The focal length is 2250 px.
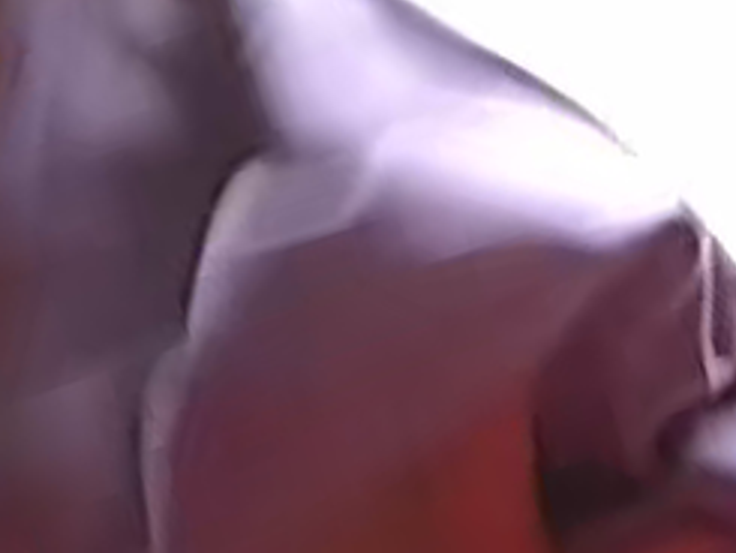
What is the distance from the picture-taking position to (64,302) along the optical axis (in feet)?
1.316

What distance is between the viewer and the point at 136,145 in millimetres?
403

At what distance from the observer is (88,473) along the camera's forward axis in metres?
0.389

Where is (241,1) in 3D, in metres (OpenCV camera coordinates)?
(-0.022, -0.049, 0.401)

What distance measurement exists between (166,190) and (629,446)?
0.340ft

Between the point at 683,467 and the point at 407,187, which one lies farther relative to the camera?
the point at 683,467

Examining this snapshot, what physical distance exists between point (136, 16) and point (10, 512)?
0.094 meters

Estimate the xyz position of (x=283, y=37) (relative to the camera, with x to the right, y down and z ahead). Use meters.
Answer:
(-0.015, -0.042, 0.397)

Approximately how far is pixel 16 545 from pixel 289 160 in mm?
81

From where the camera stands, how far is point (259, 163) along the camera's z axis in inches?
15.06

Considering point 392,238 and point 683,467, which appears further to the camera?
point 683,467

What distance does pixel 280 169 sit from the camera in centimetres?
38.1

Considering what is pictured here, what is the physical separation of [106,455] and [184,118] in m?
0.063

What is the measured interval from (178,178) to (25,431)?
0.053 m

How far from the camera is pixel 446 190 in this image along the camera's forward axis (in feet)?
1.226

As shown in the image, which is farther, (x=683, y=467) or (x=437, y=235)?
(x=683, y=467)

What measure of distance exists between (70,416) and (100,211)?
0.038m

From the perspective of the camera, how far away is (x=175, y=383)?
37.1 centimetres

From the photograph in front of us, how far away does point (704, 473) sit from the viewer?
1.423ft

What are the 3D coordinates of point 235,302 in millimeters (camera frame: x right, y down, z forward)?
(-21, 4, 369)

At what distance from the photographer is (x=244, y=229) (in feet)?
1.229
